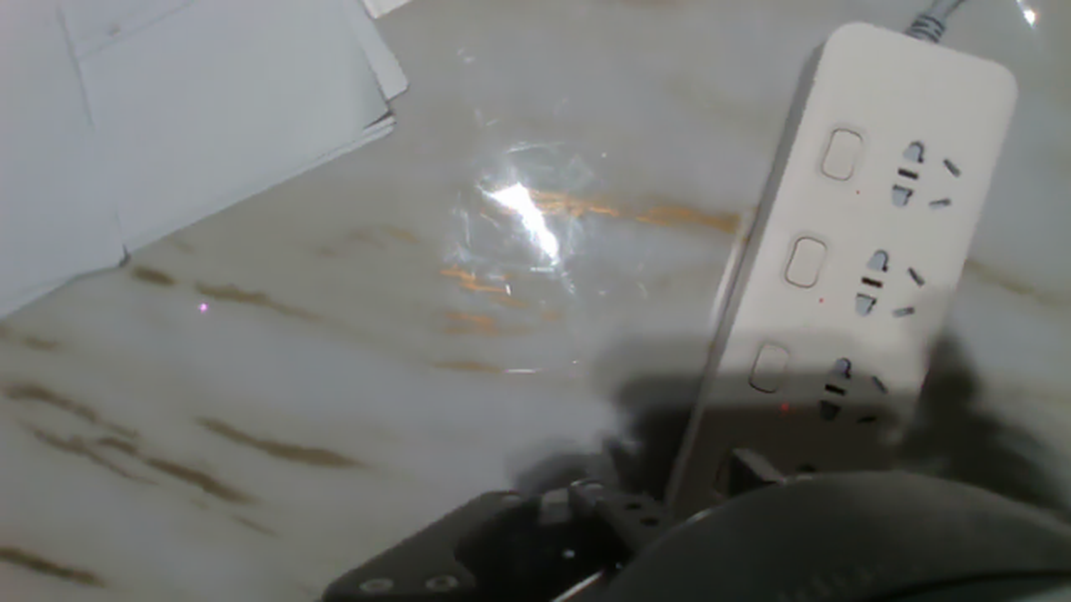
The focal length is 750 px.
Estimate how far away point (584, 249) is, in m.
0.315
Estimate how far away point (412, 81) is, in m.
0.318
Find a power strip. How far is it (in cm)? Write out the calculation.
Location: (842, 290)
Edge pixels: (742, 254), (941, 324)
Size in the image = sqrt((941 - 742)^2 + (324 - 254)^2) = 211 px
Physical size: about 7.6 cm
Depth = focal length * physical size / size in the image = 750 * 7.6 / 211 = 27.0 cm
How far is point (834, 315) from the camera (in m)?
0.282
